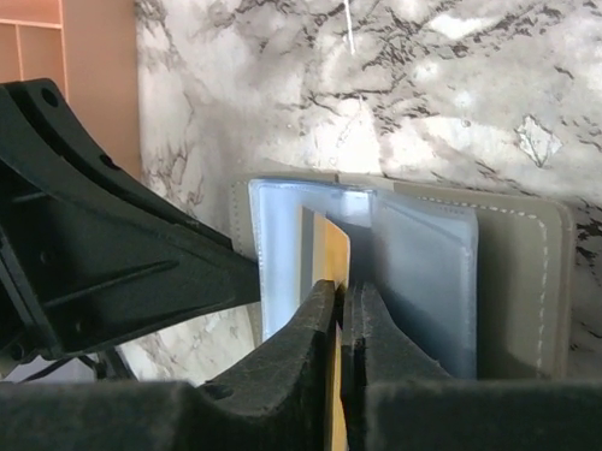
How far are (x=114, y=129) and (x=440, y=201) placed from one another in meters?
0.28

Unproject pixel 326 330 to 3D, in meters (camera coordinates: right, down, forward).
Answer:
(0.006, 0.022, 0.111)

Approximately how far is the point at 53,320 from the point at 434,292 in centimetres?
14.4

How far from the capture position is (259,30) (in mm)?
211

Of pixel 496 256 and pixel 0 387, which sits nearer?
pixel 0 387

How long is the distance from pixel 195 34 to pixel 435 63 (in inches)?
6.64

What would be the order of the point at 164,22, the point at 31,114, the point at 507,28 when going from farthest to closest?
the point at 164,22
the point at 31,114
the point at 507,28

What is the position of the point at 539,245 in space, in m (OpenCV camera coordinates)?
(0.053, 0.005, 0.111)

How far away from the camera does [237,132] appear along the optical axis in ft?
0.79

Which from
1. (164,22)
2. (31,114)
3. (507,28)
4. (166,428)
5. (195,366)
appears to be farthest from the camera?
(195,366)

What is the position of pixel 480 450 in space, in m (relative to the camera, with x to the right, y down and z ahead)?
(0.011, 0.014, 0.030)

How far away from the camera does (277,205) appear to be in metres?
0.19

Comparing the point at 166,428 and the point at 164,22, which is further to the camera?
the point at 164,22

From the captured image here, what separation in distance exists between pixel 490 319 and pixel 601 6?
2.88 inches

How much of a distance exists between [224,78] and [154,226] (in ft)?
0.27

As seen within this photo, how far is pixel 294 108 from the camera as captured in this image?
19.5cm

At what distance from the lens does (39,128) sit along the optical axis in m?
0.21

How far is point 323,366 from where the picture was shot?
0.10 metres

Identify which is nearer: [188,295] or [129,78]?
[188,295]

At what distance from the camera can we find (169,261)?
0.20m

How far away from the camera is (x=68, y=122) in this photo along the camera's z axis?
21.9cm

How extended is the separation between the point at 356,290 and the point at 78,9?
0.925 feet

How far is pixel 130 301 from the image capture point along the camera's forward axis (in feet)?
0.69
